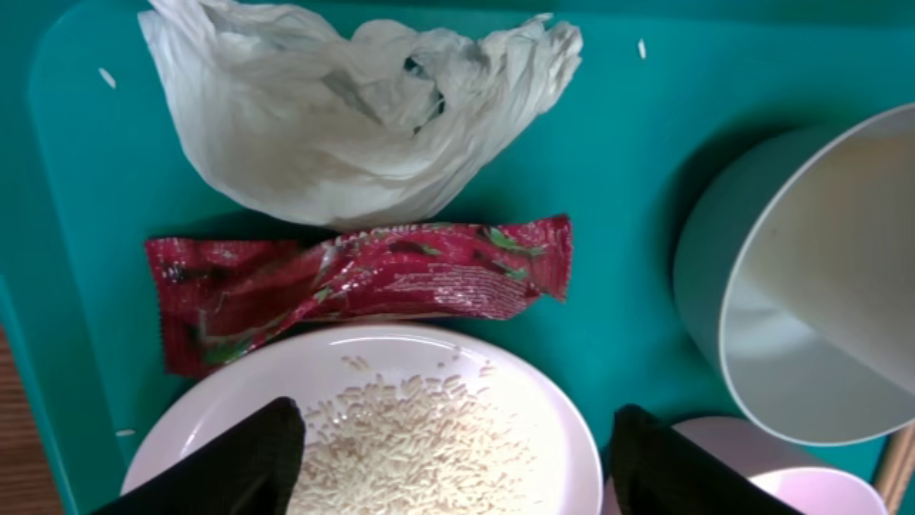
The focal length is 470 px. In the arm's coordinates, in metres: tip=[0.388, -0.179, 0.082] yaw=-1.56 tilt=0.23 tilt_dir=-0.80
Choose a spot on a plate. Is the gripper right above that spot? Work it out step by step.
Plate: pixel (296, 369)
Going straight down, the gripper lands at: (424, 300)
Gap right in the image ~ -0.046 m
Gap up in the image ~ -0.029 m
Image right, in the arm's axes = (cos(yaw), sin(yaw)) = (cos(-1.56), sin(-1.56)) = (0.011, -1.000)
Image up, in the arm's axes = (-sin(yaw), cos(yaw)) = (1.000, 0.011)
Move = gap right * image right + gap up * image up = -0.046 * (0.011, -1.000) + (-0.029) * (1.000, 0.011) = (-0.030, 0.046) m
Goal = tip + move = (0.388, -0.179) + (-0.030, 0.046) = (0.358, -0.133) m
Length of the move = sqrt((-0.030)**2 + 0.046**2) = 0.055 m
Lined up (within 0.02 m)? 0.055 >= 0.02, so no
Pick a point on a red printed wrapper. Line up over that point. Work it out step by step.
Red printed wrapper: pixel (423, 271)
Going straight down, the gripper lands at: (424, 300)
Gap right in the image ~ 0.000 m
Gap up in the image ~ 0.011 m
Image right, in the arm's axes = (cos(yaw), sin(yaw)) = (cos(-1.56), sin(-1.56)) = (0.011, -1.000)
Image up, in the arm's axes = (-sin(yaw), cos(yaw)) = (1.000, 0.011)
Move = gap right * image right + gap up * image up = 0.000 * (0.011, -1.000) + 0.011 * (1.000, 0.011) = (0.011, 0.000) m
Goal = tip + move = (0.388, -0.179) + (0.011, 0.000) = (0.399, -0.179) m
Length of the move = sqrt(0.011**2 + 0.000**2) = 0.011 m
Lined up before the move (within 0.02 m)? 0.011 < 0.02, so yes
